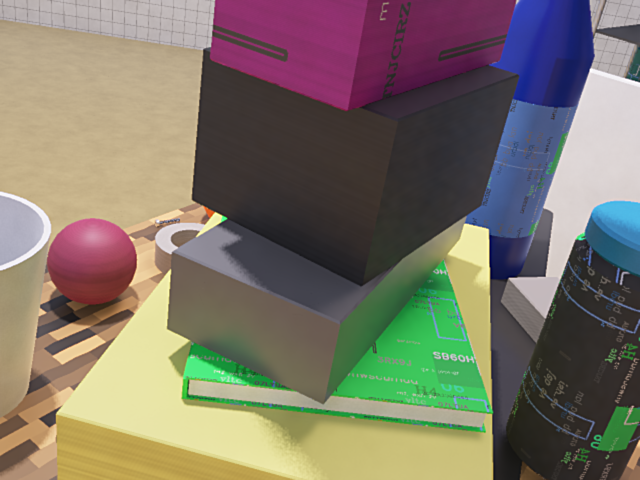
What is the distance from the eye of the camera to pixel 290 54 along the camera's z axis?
25.5cm

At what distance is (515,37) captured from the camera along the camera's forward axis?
518 mm

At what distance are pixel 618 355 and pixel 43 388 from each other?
308mm

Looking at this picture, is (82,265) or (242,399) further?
(82,265)

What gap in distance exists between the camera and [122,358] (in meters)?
0.303

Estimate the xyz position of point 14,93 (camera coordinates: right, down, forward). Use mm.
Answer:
(-1084, -520, 2552)

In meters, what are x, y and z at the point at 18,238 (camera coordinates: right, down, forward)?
(-0.164, -0.001, 0.391)

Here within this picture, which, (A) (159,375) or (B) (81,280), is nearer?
(A) (159,375)

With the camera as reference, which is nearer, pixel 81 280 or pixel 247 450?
pixel 247 450

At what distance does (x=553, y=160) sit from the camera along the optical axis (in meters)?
0.555

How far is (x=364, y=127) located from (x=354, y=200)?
2.9 centimetres

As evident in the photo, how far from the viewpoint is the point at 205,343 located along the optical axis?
0.298 metres

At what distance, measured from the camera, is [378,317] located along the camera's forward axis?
310 mm

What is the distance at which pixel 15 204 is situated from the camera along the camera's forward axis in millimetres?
385

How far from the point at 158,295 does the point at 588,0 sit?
1.225 ft

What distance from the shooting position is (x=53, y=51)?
304.5 cm

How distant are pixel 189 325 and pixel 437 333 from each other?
0.380 ft

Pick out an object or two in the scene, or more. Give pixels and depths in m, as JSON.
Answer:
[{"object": "ball", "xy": [92, 261], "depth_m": 0.448}]
